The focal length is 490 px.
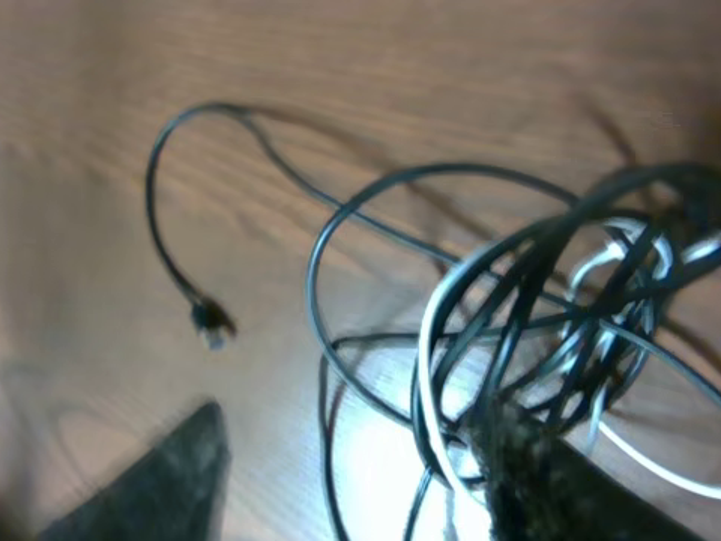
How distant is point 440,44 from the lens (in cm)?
24.8

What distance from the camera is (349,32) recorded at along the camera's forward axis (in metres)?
0.272

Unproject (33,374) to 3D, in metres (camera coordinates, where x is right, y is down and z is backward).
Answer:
(-0.304, 0.097, -0.439)

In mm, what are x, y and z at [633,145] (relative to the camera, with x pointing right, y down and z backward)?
(116, -53, -210)

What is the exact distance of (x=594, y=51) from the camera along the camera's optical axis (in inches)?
8.50

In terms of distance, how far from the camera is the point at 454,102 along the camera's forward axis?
246 mm

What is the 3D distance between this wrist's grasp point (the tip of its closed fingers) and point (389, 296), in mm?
173

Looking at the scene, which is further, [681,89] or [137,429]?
[137,429]

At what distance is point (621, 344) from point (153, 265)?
303mm

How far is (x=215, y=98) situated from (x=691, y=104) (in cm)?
26.4

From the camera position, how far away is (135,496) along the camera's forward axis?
6.0cm

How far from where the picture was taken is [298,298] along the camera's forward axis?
0.295 meters

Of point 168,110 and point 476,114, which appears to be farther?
point 168,110

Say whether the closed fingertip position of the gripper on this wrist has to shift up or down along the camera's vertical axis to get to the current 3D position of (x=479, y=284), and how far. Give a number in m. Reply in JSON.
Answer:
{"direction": "up", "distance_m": 0.027}

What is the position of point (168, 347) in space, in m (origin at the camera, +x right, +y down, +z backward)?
(-0.140, 0.056, -0.350)

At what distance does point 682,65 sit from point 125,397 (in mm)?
405

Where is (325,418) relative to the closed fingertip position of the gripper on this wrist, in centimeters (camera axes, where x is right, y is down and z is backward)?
(-1.7, 5.3, -19.4)

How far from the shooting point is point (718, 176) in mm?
196

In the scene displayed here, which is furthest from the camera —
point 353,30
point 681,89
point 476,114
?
point 353,30

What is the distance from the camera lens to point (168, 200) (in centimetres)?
34.4

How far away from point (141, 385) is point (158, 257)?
0.100 meters

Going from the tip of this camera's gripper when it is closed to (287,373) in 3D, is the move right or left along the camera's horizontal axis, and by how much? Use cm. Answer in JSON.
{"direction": "left", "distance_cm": 4.1}

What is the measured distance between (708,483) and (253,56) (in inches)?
12.67

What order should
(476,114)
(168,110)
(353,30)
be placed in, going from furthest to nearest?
1. (168,110)
2. (353,30)
3. (476,114)

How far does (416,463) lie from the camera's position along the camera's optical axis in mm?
263

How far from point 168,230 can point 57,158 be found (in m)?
0.154

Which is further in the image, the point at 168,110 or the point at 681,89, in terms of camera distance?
the point at 168,110
